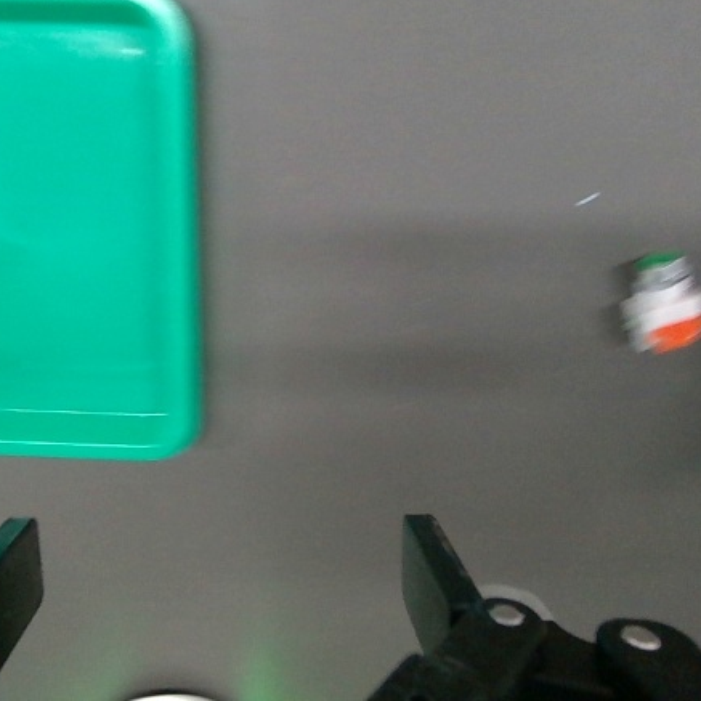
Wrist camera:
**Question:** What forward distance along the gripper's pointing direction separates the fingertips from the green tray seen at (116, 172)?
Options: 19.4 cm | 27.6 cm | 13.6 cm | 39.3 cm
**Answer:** 27.6 cm

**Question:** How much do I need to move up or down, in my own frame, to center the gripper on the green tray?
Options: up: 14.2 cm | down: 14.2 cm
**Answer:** up: 14.2 cm

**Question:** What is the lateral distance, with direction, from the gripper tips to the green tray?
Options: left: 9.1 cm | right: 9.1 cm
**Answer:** left: 9.1 cm

